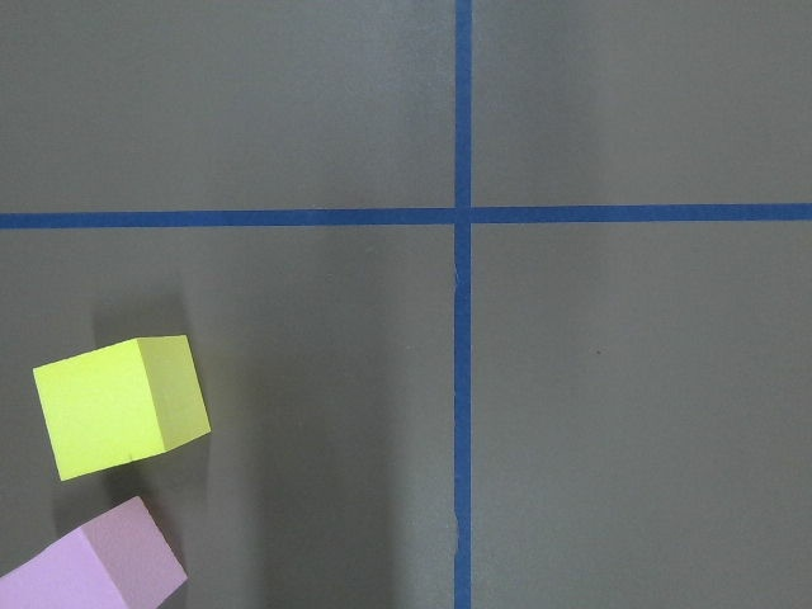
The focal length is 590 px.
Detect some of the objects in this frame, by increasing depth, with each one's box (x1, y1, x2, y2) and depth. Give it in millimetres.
yellow cube: [33, 335, 211, 480]; 309 mm
pink cube: [0, 497, 187, 609]; 319 mm

